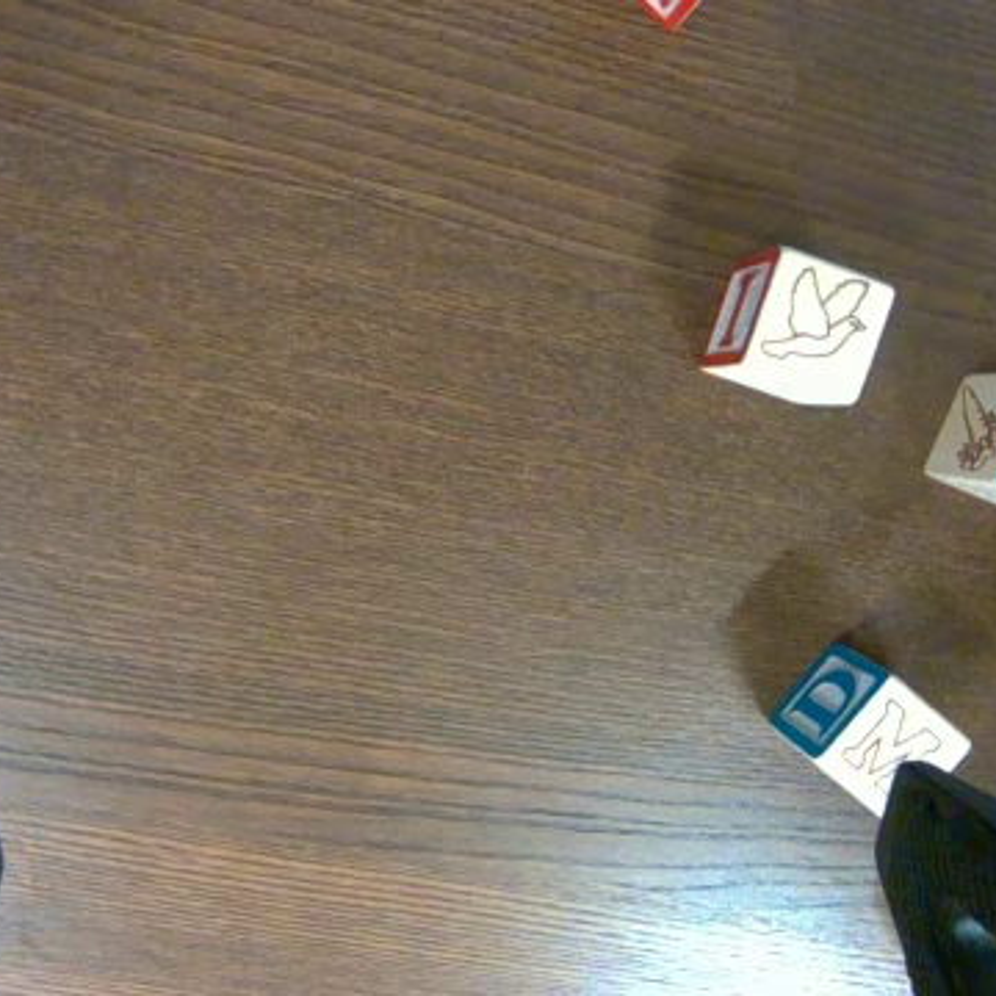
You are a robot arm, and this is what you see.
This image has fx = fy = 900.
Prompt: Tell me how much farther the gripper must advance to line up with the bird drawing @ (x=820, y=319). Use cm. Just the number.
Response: 13.8

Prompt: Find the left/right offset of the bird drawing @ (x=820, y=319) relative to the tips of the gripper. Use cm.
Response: right 8.9

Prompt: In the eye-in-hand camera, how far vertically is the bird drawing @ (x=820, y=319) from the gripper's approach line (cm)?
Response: up 1.8

